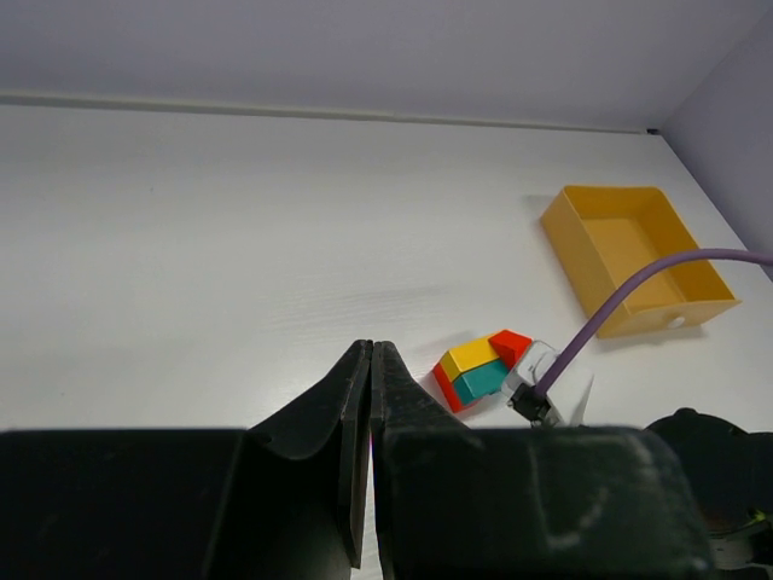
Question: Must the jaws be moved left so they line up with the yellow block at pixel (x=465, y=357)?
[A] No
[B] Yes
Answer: [A] No

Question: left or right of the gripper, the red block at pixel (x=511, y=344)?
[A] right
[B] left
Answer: [A] right

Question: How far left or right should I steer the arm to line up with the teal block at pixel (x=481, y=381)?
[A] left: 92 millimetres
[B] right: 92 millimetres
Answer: [B] right: 92 millimetres

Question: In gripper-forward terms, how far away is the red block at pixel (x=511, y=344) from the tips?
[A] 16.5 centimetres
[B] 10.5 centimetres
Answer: [A] 16.5 centimetres

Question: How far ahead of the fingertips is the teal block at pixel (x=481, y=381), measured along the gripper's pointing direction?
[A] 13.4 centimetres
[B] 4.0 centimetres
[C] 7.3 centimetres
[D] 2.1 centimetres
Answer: [A] 13.4 centimetres

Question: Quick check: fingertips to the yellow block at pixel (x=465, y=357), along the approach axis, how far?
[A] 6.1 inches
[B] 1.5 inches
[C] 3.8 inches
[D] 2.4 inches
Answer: [A] 6.1 inches

